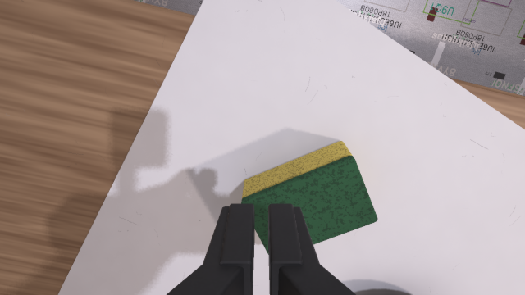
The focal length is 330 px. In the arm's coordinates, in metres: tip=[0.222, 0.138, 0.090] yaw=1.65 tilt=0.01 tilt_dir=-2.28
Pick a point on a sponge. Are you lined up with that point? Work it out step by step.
Sponge: at (316, 192)
Where the gripper would land: (263, 115)
Gap right in the picture: about 0.037 m
Gap up in the picture: about -0.046 m
Picture right, in the arm's axes = (cos(yaw), sin(yaw)) = (cos(1.65), sin(1.65)) = (-0.079, 0.997)
Picture up, in the arm's axes = (-sin(yaw), cos(yaw)) = (-0.997, -0.079)
Move = gap right * picture right + gap up * picture up = 0.037 * (-0.079, 0.997) + (-0.046) * (-0.997, -0.079) = (0.043, 0.041) m
Target = tip + move = (0.222, 0.138) + (0.043, 0.041) = (0.265, 0.179) m
Distance to move = sqrt(0.043^2 + 0.041^2) = 0.059 m
Lined up (within 0.02 m)? 0.059 >= 0.02, so no
